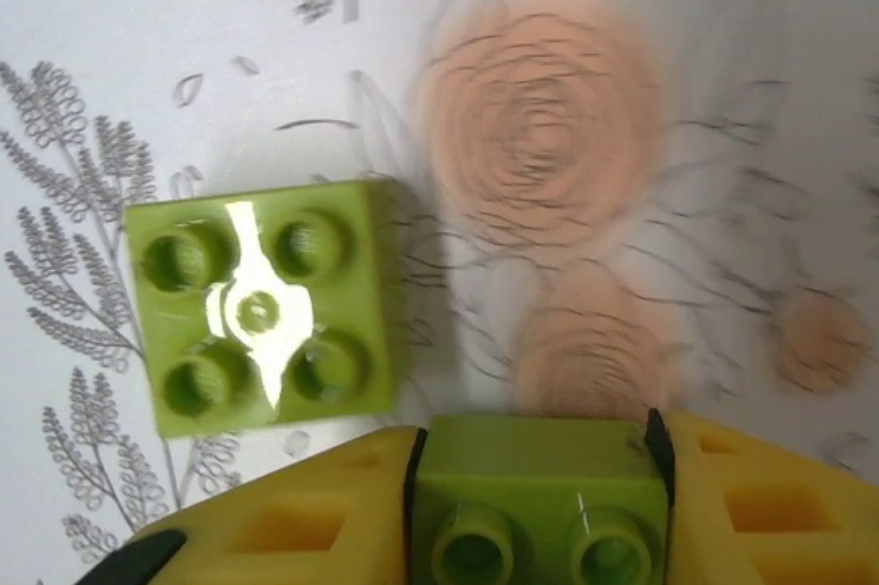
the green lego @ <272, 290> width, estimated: 3.5 centimeters
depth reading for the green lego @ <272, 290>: 8.4 centimeters
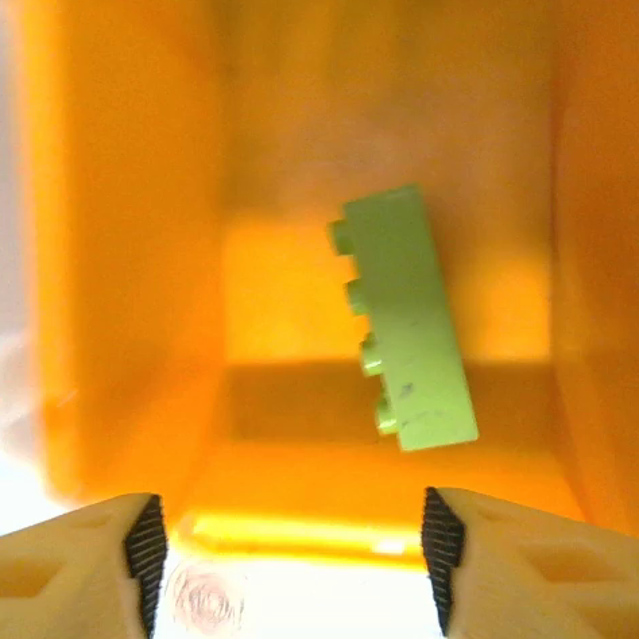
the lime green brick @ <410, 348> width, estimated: 1.9 centimeters
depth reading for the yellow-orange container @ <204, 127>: 15.5 centimeters
